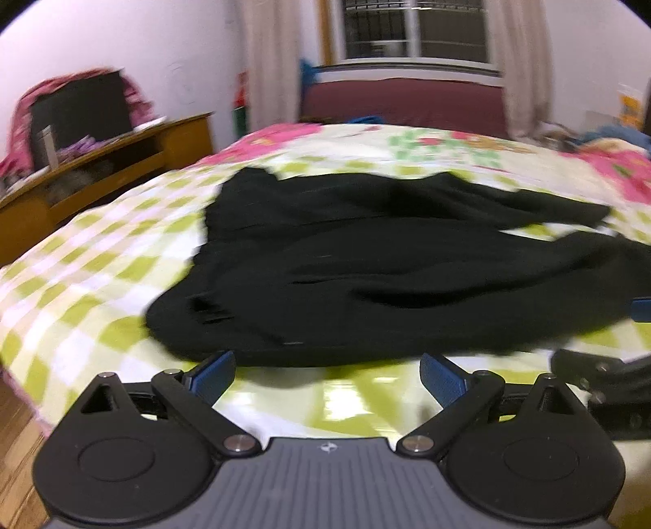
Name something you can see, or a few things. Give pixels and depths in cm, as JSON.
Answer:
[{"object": "maroon sofa", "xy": [407, 102], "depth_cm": 187.9}, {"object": "wooden desk", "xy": [106, 163], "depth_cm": 104.3}, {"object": "glossy green-and-white checked cover", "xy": [81, 293], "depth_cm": 31.4}]

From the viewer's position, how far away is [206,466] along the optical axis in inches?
2.00

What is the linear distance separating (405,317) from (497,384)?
0.151 metres

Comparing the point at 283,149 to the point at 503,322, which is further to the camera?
the point at 283,149

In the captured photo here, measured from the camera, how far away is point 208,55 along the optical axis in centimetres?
173.1

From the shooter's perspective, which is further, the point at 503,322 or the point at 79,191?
the point at 79,191

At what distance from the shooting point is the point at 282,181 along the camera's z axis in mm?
461

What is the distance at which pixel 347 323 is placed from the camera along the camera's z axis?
23.3 cm

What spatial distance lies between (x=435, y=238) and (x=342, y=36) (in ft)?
8.587

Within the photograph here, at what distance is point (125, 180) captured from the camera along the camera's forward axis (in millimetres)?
1049

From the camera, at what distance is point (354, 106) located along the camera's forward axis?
201.1cm

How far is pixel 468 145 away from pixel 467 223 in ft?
2.250

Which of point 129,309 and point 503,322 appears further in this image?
point 129,309

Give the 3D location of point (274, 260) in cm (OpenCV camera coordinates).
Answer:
(-5.8, -2.5, 33.6)

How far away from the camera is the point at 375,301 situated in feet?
0.857

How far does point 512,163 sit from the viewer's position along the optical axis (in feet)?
2.264

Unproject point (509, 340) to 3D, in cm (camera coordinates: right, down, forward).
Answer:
(14.6, 4.6, 21.0)

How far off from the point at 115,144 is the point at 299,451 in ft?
4.758
